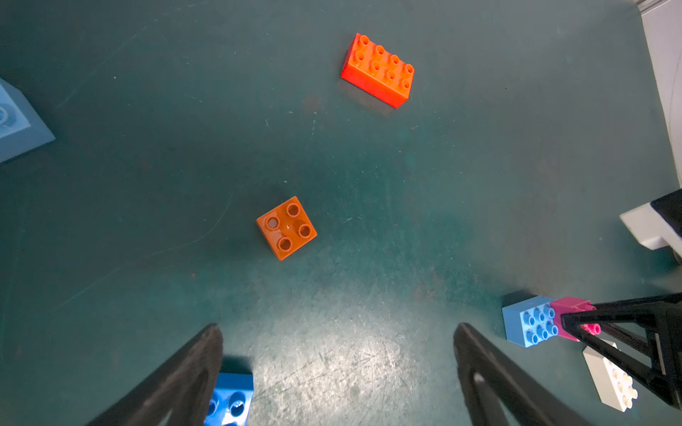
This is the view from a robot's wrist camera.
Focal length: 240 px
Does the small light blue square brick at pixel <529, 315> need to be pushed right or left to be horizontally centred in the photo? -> left
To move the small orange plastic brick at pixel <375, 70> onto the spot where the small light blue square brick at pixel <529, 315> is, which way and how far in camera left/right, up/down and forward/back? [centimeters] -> right by 15.3, down by 21.0, forward by 2.3
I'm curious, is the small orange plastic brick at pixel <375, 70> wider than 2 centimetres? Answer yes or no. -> Yes
